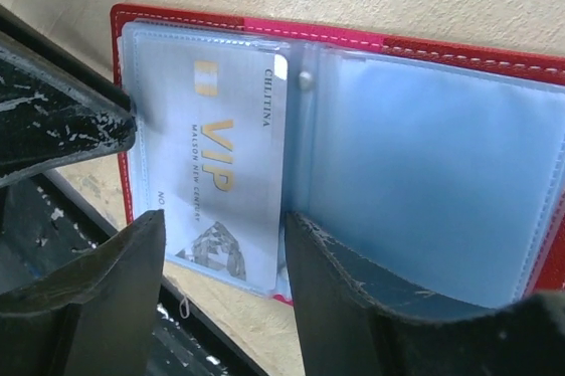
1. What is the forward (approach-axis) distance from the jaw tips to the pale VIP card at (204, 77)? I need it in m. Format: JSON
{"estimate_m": 0.030}
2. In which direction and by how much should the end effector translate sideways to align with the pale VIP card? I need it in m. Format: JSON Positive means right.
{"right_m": -0.006}
